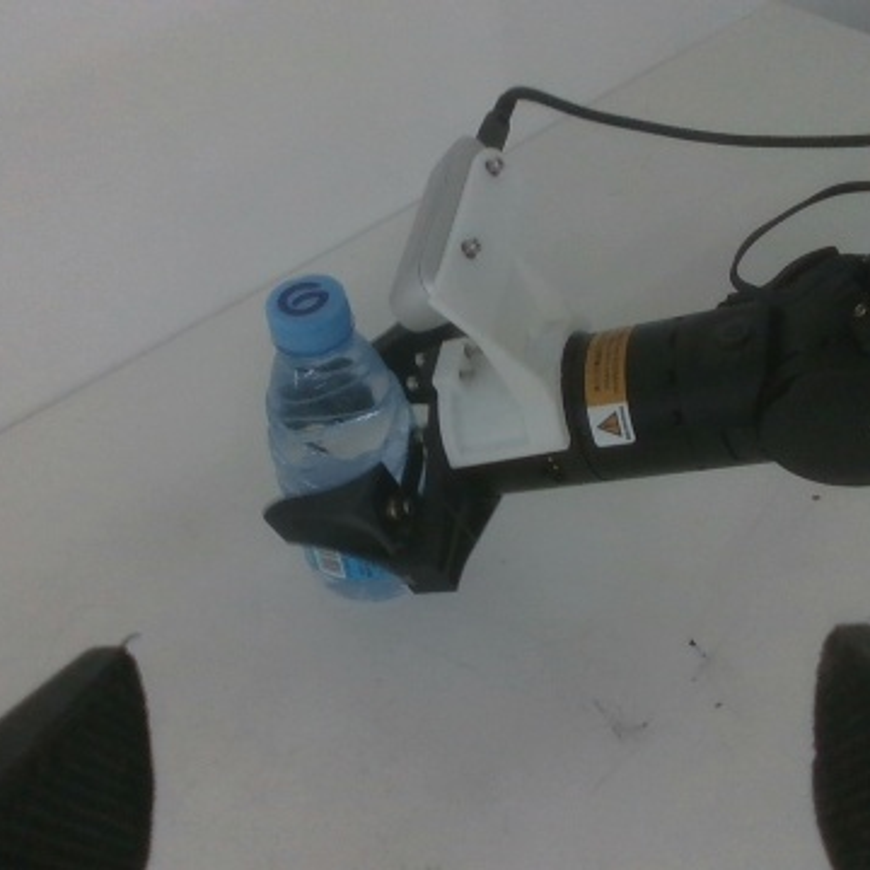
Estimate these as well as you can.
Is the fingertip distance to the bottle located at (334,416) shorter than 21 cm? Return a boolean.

false

